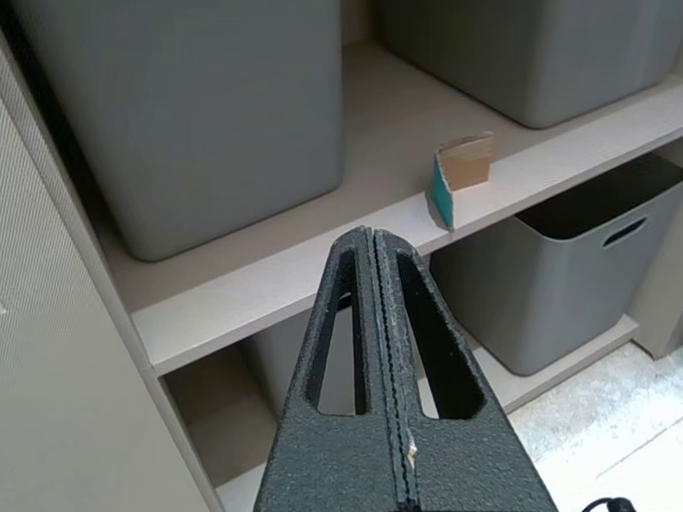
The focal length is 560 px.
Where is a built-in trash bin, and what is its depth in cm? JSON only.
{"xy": [550, 30], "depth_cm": 55.4}
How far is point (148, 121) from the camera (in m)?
0.422
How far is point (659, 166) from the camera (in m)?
0.764
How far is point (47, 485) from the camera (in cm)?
43.9
